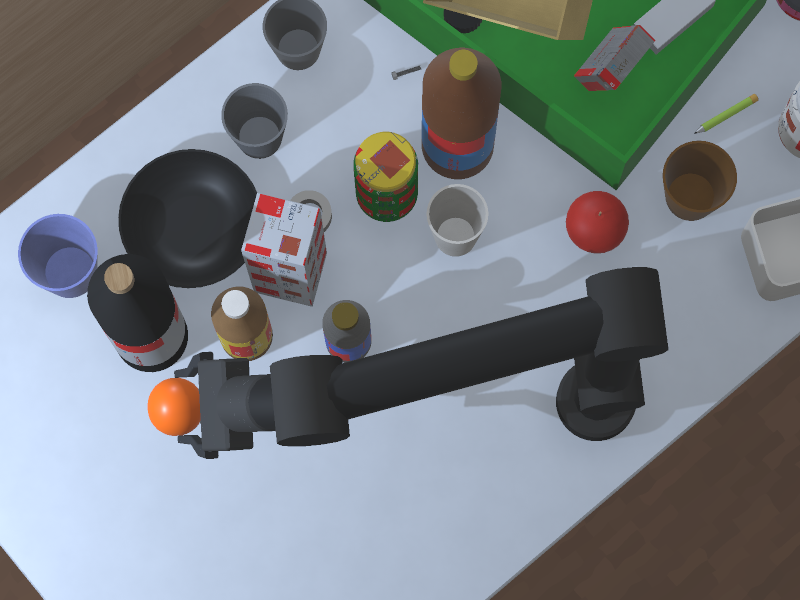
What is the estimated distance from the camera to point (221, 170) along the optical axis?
107.17 inches

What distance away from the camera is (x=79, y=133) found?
3.553 metres

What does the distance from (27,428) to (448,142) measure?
0.601 metres

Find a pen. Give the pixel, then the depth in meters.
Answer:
(727, 113), 2.748 meters

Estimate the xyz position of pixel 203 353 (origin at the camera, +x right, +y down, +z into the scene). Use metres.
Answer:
(-0.206, 0.056, 2.378)

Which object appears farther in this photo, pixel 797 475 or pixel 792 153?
pixel 797 475

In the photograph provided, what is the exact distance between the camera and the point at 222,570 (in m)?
2.642

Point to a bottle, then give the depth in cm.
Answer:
[460,112], 250.3 cm

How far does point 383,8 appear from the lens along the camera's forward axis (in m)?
2.763

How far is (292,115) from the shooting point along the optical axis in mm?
2761

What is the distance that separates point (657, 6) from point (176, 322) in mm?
708

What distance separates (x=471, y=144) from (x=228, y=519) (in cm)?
52.1

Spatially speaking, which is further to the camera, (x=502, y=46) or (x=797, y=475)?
(x=797, y=475)

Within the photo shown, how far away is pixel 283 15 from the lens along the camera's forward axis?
2736mm

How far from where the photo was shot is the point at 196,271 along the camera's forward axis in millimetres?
2707

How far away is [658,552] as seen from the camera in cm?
340.7

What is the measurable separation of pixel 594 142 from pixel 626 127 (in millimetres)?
130

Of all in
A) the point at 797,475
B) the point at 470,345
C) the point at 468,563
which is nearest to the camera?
the point at 470,345

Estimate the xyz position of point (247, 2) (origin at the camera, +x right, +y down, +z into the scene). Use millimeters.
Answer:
(-242, -471, 3599)
